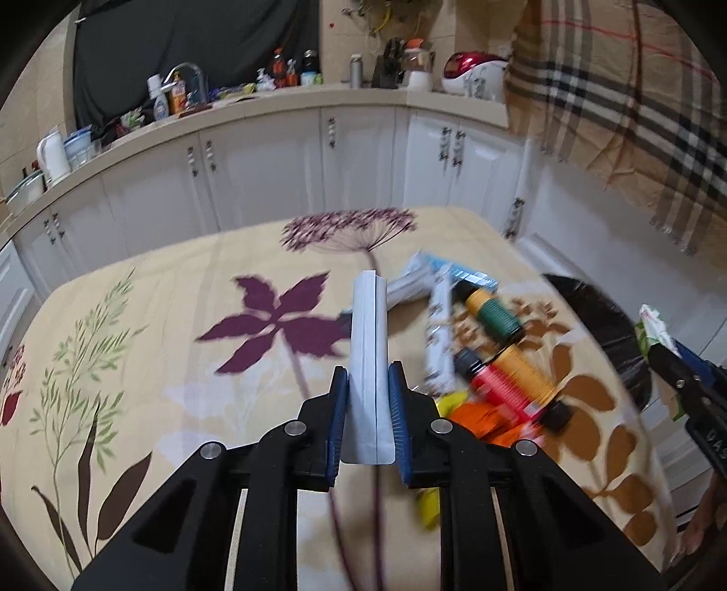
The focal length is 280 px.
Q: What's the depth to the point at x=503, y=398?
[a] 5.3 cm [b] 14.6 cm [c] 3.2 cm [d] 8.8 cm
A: b
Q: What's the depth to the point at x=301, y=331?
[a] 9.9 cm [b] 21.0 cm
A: b
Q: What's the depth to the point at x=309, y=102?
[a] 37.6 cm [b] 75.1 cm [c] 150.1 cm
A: b
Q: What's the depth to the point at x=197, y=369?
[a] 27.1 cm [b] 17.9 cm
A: b
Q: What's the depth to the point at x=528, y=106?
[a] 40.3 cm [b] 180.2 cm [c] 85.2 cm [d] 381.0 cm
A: a
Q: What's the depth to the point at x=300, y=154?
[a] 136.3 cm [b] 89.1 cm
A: b
